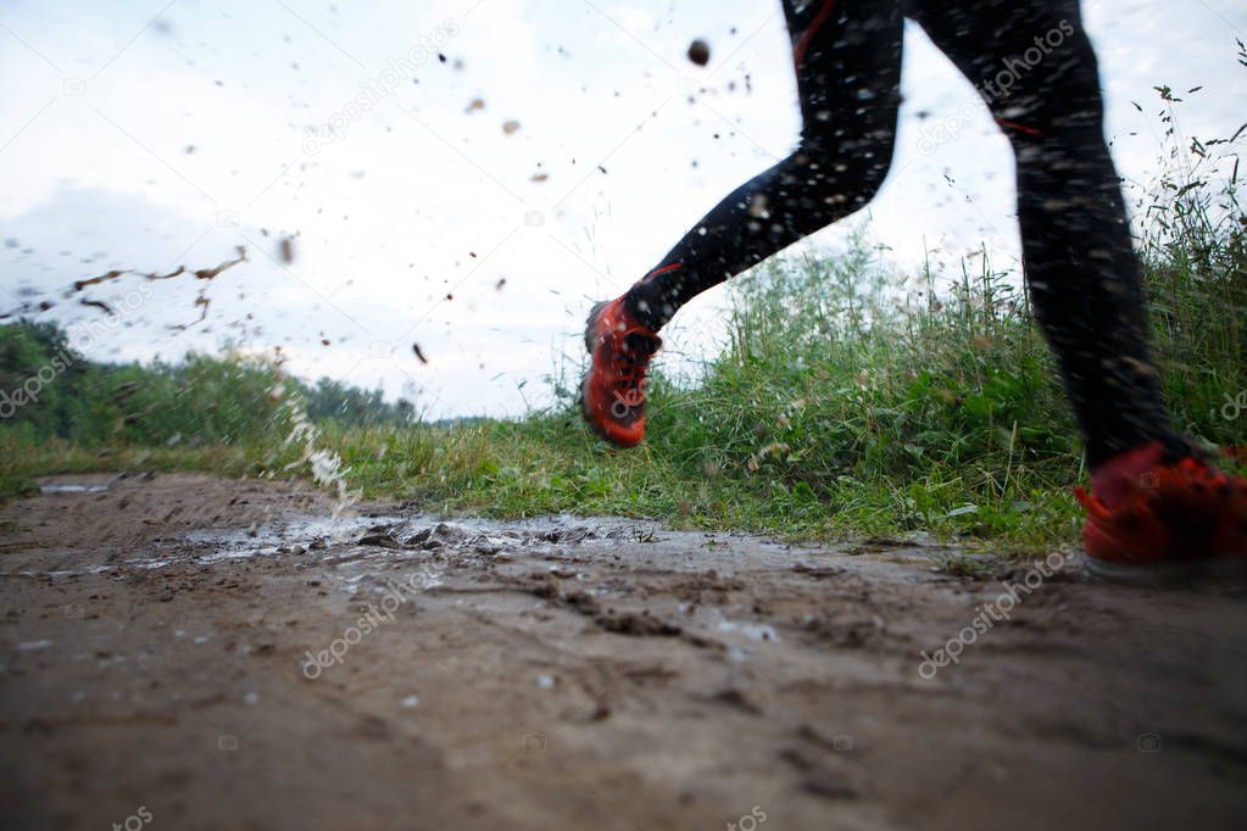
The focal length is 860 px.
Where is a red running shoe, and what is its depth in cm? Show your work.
Position in the image: (616, 373)
Opposite edges: (616, 444), (617, 299)
Size in the image = sqrt((617 - 616)**2 + (444 - 299)**2) = 145 px
Physical size ~ 26.0 cm
Distance from the camera = focal length * physical size / size in the image = 860 * 26.0 / 145 = 154.2 cm
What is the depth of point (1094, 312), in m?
1.006
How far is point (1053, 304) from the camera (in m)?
1.030
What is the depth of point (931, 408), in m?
1.861
